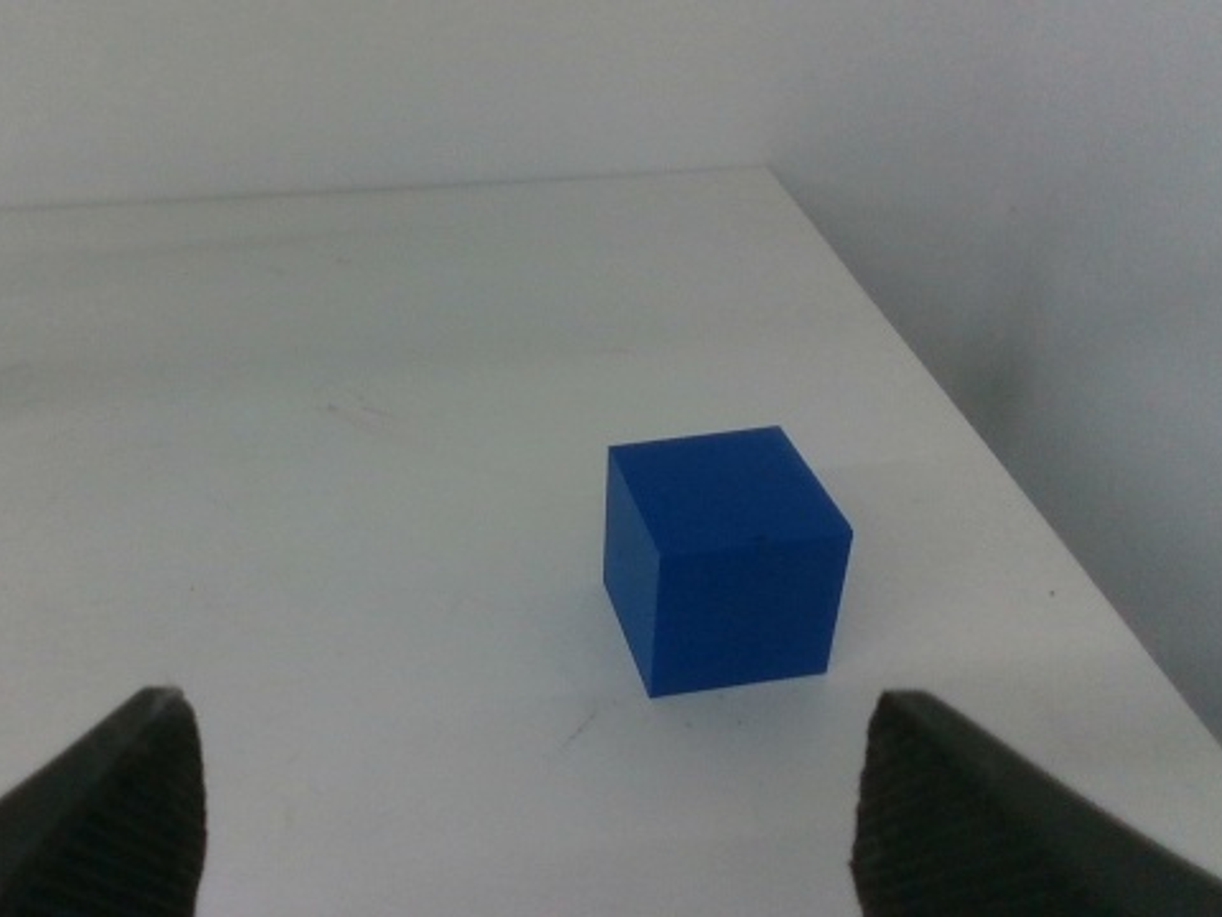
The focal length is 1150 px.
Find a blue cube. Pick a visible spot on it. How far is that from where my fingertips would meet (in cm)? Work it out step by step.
Where the fingertips would meet: pixel (538, 763), depth ≈ 11.9 cm
Blue cube: pixel (724, 554), depth ≈ 28.7 cm
Ahead = object depth - fingertip depth = 28.7 - 11.9 = 16.8 cm
Right of the fingertips ≈ 5.6 cm
Down from the fingertips ≈ -0.7 cm
Total distance = sqrt(ahead^2 + right^2 + down^2) = sqrt(16.8^2 + 5.6^2 + (-0.7)^2) = 17.7 cm
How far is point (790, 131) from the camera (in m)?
0.63
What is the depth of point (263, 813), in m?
0.29
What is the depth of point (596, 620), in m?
0.34
